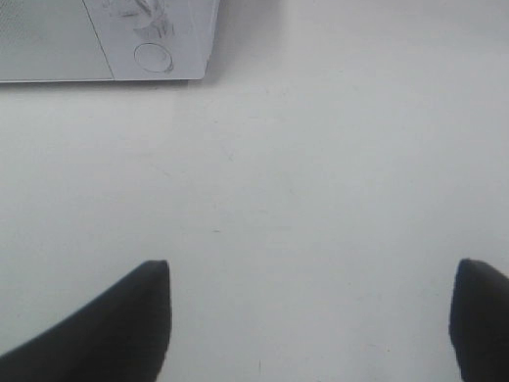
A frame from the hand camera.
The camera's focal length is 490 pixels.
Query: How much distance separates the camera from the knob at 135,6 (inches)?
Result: 16.7
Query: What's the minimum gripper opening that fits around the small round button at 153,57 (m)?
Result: 0.035
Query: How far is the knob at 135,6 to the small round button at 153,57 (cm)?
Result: 7.0
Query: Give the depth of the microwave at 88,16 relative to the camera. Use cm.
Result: 45.1
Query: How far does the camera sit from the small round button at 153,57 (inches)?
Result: 19.2
